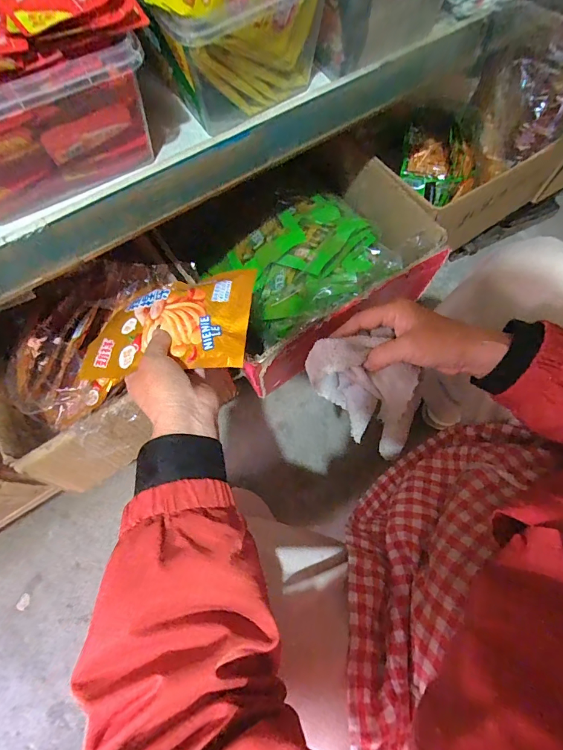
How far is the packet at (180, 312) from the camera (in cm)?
37.7
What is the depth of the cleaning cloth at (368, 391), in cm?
40.8
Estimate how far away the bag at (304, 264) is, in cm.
55.5
